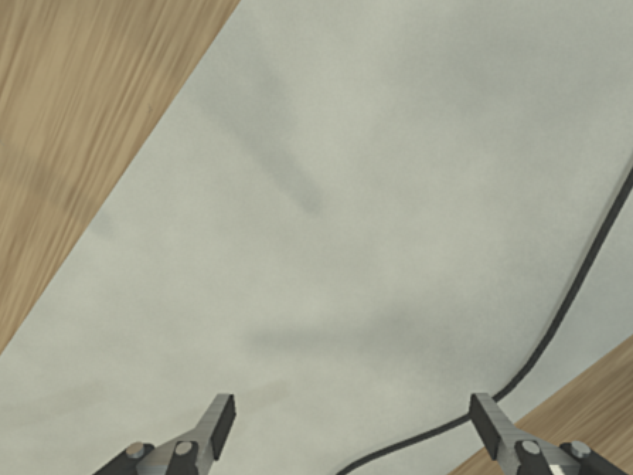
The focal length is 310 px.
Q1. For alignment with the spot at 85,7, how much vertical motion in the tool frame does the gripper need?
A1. up 0.148 m

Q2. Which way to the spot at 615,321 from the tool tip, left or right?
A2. right

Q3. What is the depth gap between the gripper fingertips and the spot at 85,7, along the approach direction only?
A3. about 0.041 m

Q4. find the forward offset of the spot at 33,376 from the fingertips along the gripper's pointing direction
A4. about 0.044 m

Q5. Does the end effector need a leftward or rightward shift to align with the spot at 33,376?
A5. left

